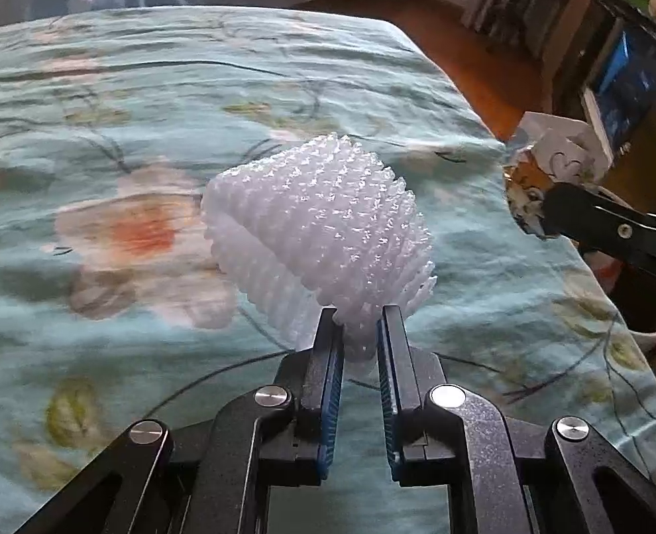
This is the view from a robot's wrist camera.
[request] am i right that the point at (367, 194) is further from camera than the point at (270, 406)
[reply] yes
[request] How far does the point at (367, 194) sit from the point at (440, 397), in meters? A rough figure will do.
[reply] 0.07 m
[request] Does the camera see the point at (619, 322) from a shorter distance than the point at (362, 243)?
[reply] no
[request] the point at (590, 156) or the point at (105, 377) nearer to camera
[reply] the point at (105, 377)
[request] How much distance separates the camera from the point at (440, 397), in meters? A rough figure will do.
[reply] 0.08 m
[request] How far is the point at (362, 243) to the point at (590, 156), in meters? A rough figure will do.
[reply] 0.13 m
